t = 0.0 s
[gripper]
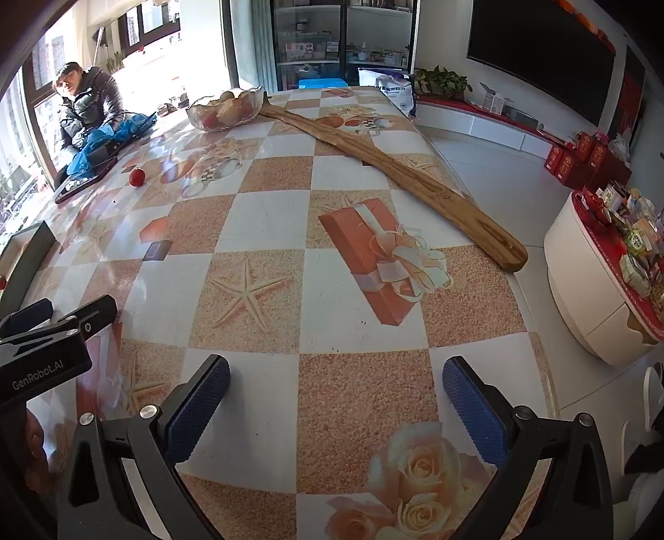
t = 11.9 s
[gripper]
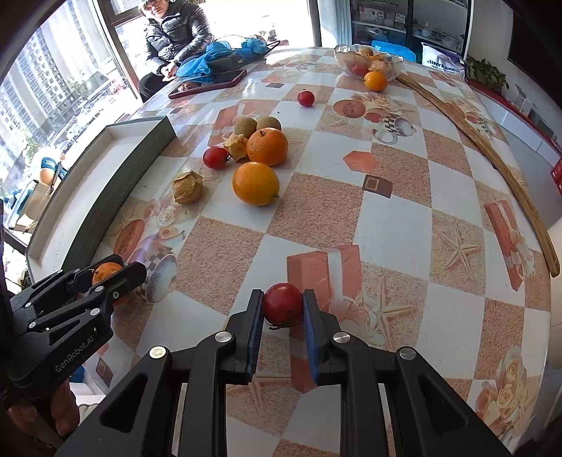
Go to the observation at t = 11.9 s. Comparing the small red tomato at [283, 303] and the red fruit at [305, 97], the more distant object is the red fruit.
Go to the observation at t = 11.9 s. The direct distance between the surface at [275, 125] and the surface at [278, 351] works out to 0.197 metres.
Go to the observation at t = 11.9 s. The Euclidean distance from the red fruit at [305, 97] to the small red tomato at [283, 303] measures 0.241 metres.
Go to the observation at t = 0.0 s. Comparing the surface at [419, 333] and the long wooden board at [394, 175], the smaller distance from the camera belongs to the surface at [419, 333].
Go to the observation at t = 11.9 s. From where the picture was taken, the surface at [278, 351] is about 0.123 metres away.
